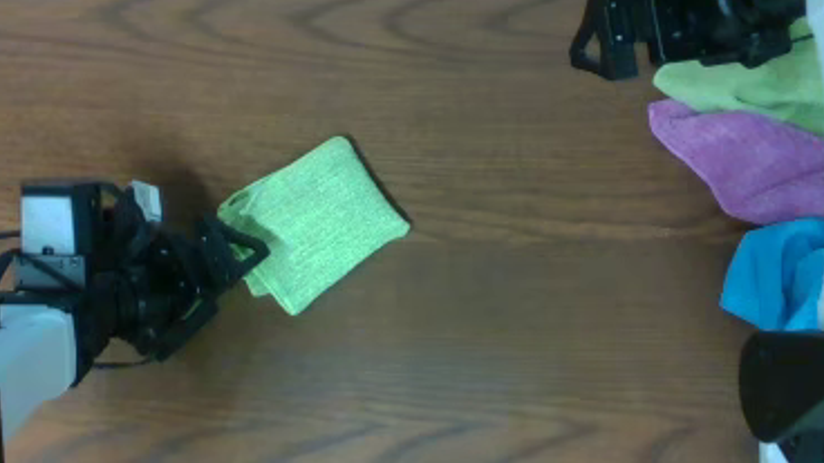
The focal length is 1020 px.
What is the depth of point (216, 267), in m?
0.816
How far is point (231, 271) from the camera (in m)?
0.811
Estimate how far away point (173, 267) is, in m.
0.818
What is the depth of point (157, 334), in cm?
84.4
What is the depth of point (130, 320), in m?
0.794
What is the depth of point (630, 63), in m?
0.663
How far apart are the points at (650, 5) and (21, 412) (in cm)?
45.6
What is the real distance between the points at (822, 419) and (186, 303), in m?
0.481
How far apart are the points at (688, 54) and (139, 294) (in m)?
0.435
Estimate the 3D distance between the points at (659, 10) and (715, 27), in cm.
3.6
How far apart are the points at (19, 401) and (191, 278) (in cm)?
24.2
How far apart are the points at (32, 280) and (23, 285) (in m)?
0.007
